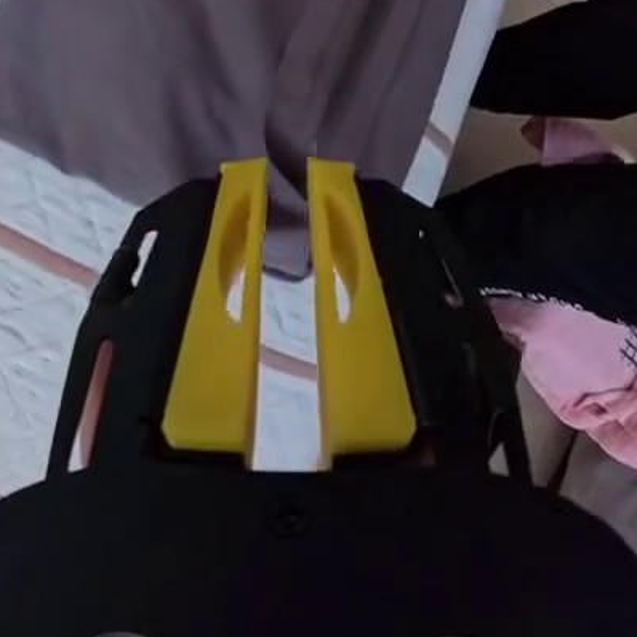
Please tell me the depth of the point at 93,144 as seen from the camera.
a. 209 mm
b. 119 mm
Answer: a. 209 mm
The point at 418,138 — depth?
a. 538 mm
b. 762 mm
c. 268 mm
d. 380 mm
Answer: c. 268 mm
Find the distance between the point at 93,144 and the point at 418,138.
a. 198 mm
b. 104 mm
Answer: a. 198 mm
